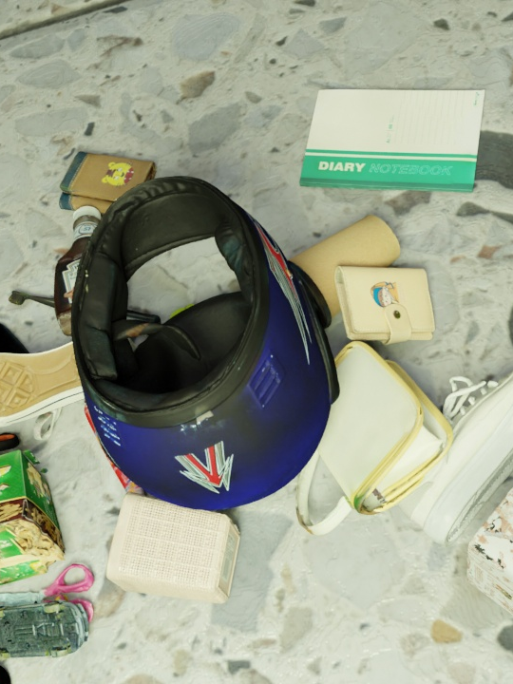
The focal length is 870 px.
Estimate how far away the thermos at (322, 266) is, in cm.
98.4
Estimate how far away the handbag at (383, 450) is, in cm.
87.5
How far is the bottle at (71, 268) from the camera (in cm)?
108.2
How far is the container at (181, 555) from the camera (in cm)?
88.6
